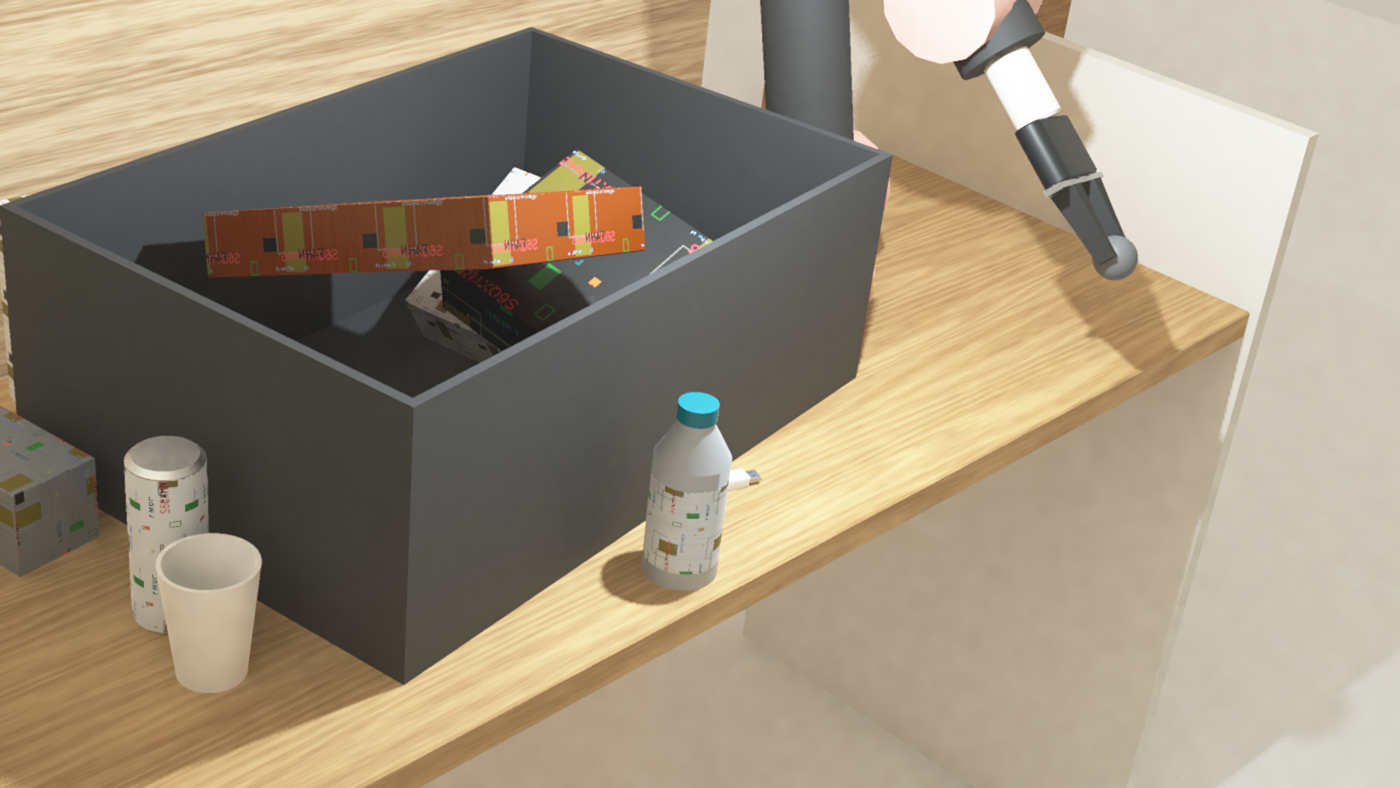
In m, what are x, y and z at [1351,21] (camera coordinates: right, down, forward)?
(1.854, -1.060, 5.479)

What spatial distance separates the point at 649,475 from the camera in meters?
1.49

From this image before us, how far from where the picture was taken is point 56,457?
4.531ft

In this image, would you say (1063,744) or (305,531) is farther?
(1063,744)

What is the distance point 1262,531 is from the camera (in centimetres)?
305.1

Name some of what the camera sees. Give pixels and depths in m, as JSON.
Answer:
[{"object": "cup", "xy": [209, 616], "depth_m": 1.242}, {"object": "can", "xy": [161, 514], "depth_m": 1.276}]

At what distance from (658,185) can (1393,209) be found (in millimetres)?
2953

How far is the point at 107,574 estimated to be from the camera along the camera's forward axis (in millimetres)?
1383

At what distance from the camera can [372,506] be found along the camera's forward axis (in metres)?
1.26

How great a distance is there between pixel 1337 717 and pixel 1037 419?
1173 millimetres

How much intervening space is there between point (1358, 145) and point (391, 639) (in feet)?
12.59

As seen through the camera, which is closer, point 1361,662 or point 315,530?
point 315,530

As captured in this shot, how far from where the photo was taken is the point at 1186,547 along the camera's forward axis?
210.3 cm

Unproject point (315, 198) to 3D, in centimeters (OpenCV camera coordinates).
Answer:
(-33.0, -16.8, 165.1)

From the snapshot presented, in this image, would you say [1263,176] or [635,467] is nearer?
[635,467]

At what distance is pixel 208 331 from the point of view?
4.248 ft

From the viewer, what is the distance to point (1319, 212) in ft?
13.85

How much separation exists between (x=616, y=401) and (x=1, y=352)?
0.75 meters
